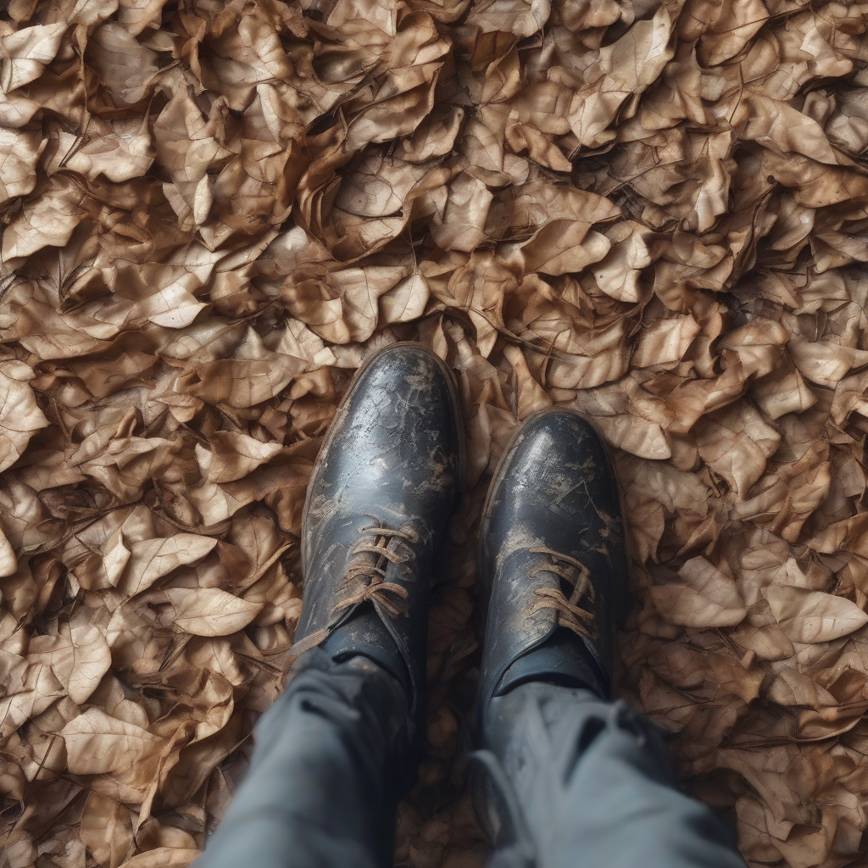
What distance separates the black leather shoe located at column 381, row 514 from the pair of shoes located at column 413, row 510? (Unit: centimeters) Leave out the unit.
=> 2.4
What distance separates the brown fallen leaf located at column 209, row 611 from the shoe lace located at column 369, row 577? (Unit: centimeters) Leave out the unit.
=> 12.3
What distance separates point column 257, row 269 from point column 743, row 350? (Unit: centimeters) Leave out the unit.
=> 35.9
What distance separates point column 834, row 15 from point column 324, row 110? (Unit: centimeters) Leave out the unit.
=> 37.5
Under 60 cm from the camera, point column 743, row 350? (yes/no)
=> no
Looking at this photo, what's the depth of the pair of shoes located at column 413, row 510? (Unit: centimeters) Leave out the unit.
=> 72.7
